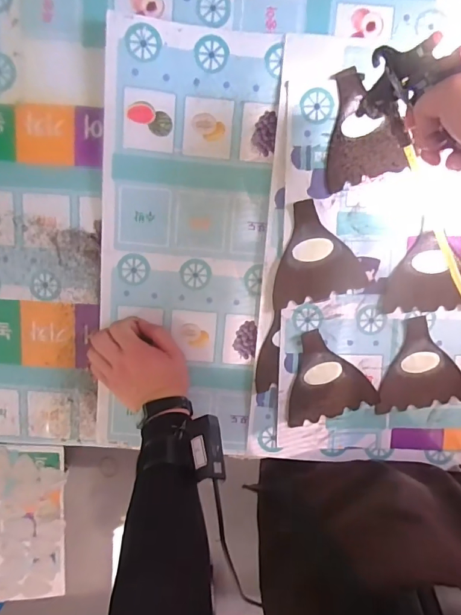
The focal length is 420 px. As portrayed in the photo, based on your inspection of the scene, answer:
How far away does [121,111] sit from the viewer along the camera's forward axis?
498mm

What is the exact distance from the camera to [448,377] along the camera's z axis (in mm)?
561

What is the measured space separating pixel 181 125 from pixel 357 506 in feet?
1.595

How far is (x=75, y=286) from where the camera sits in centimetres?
55.2

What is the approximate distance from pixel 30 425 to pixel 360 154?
1.863 feet

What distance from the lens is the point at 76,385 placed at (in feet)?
1.906

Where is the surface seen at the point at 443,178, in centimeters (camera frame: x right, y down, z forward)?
(25.5, -15.4, 51.1)

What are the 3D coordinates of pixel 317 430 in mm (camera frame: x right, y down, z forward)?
(120, 168, 575)

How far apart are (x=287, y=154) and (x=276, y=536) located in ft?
1.542

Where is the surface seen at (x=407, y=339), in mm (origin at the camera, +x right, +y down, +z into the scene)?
(233, 43, 555)

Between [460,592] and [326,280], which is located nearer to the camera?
[460,592]

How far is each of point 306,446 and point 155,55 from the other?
525mm

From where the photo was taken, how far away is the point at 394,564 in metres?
0.389

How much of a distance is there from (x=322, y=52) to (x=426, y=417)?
0.479 metres

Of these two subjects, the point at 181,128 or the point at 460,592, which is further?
the point at 181,128

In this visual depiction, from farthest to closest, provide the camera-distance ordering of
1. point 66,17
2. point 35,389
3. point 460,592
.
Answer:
point 35,389 → point 66,17 → point 460,592

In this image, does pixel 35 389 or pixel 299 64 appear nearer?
pixel 299 64

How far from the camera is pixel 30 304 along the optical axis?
1.838 ft

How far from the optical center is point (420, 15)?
0.503m

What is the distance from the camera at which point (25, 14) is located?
495 mm

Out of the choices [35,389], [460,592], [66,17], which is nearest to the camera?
[460,592]

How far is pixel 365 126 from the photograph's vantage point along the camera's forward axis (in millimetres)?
507

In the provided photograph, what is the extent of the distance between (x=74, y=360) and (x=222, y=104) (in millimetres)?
378
